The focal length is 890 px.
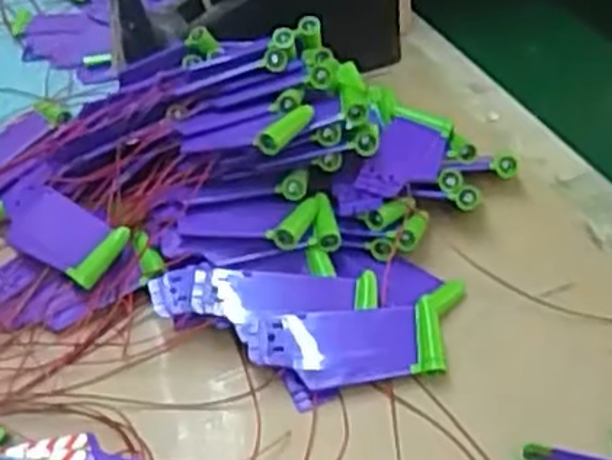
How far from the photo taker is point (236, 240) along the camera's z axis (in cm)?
44.7

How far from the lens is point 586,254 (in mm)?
463

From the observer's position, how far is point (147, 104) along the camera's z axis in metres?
0.52

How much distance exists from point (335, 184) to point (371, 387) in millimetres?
115

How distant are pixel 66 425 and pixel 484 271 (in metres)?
0.22

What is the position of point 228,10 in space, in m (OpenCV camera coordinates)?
(-0.050, -0.141, 0.582)

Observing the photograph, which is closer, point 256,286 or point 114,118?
point 256,286

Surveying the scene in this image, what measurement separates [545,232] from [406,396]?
0.440 ft

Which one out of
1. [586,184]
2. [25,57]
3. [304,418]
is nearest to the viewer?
[304,418]

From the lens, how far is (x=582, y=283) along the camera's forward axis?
1.470ft

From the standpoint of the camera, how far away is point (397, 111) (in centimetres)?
52.3

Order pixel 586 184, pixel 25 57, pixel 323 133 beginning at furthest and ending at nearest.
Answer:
pixel 25 57 > pixel 586 184 > pixel 323 133

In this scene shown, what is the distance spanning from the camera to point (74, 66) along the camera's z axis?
2.177 feet

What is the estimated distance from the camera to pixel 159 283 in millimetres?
450

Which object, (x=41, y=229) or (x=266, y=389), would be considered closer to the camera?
(x=266, y=389)

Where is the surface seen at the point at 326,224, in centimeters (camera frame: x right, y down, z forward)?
(1.0, -0.3, 44.9)

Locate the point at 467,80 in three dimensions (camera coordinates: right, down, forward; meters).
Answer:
(0.109, -0.101, 0.605)

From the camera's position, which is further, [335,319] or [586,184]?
[586,184]

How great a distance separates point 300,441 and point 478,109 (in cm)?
27.3

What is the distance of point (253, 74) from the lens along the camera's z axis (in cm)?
49.5

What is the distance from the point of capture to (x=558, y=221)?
487 millimetres

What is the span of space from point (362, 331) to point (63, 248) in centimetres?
17.1

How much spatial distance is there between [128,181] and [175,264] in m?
0.07
